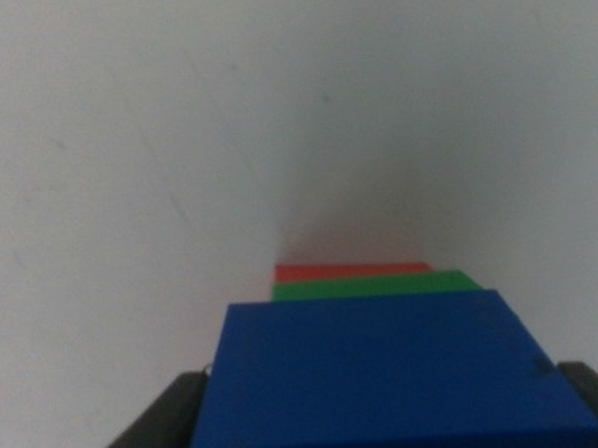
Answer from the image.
Could you estimate how far the spot at (45,69) is from the camera? Give it in m. Number only.
0.233

Quick one: how much further out is the spot at (516,178) than the blue cube at (395,407)? Give it in m. Number only.
0.131

The blue cube at (395,407) and the spot at (130,409): distance? Give it in m. Number only.
0.161

How much distance separates the camera from the spot at (329,438)? Give it in m. Number only.
0.096

The spot at (204,28) — depth? Give it in m. Number only.
0.230

Depth of the spot at (572,302) from the viewer? Give it in m. Number only.
0.239

I'd like the distance from the camera to the spot at (577,33). Give it in m. Number only.
0.230

Guess how far the spot at (130,409) is from the lens. Give it in m. Number only.
0.246

